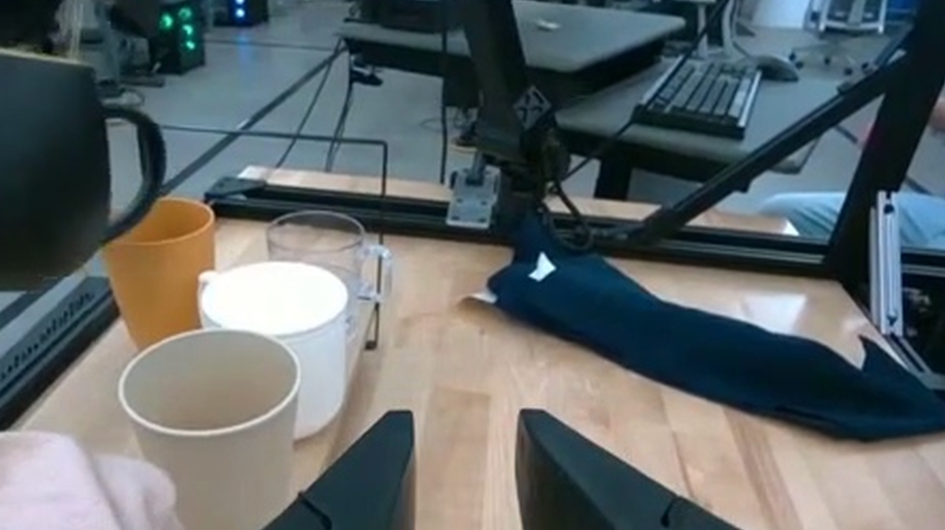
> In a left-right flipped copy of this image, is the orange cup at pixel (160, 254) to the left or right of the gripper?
Right.
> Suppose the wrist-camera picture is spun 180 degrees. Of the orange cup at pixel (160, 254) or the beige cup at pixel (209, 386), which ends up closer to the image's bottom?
The orange cup.
